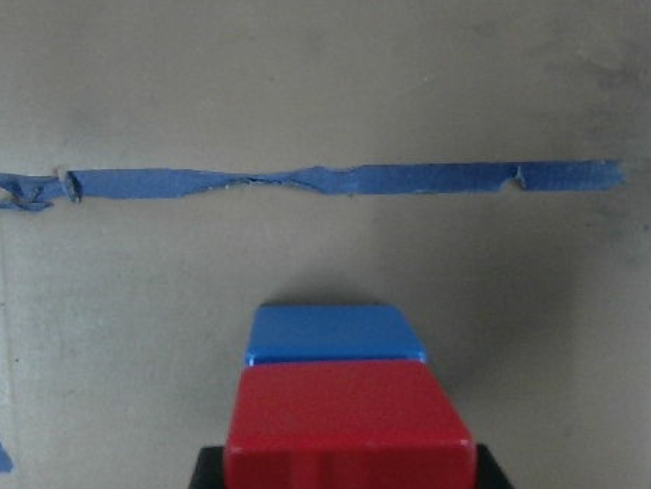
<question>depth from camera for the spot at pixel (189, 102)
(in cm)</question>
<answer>21.3 centimeters.</answer>
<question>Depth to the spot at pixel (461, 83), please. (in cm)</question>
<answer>21.6 centimeters.</answer>
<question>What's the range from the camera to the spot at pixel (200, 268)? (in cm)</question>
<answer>22.3 centimeters.</answer>
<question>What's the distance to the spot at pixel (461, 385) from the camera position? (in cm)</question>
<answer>23.4 centimeters.</answer>
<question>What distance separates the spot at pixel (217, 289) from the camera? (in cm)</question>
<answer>22.4 centimeters.</answer>
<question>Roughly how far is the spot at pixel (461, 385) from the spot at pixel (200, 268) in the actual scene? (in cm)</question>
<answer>10.0 centimeters.</answer>
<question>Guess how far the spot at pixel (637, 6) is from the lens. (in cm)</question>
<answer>21.5 centimeters.</answer>
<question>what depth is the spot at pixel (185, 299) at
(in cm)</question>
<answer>22.4 centimeters.</answer>
